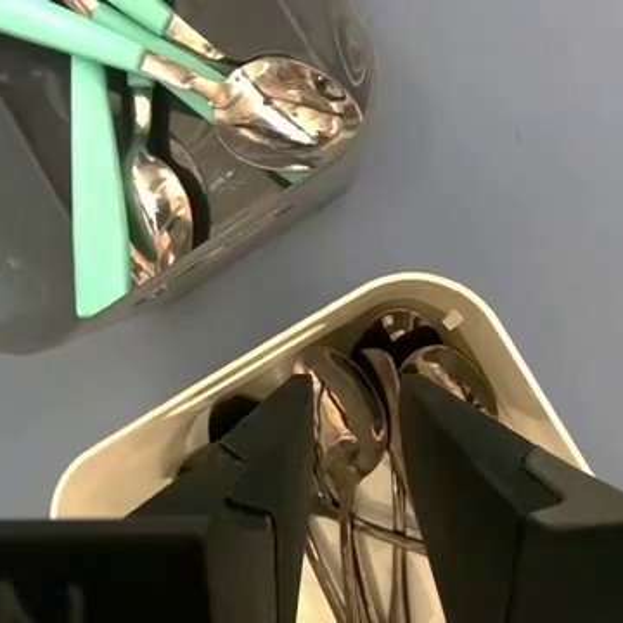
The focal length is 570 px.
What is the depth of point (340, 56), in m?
0.221
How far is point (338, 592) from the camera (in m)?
0.222
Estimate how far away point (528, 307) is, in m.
0.214
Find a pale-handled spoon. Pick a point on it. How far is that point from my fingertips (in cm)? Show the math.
Where the fingertips would meet: pixel (372, 407), depth ~ 10.9 cm
Pale-handled spoon: pixel (101, 232), depth ~ 19.9 cm
Ahead = object depth - fingertip depth = 19.9 - 10.9 = 9.0 cm
Right of the fingertips ~ -8.7 cm
Down from the fingertips ~ -4.6 cm
Distance = sqrt(ahead**2 + right**2 + down**2) = sqrt(9.0**2 + (-8.7)**2 + (-4.6)**2) = 13.3 cm
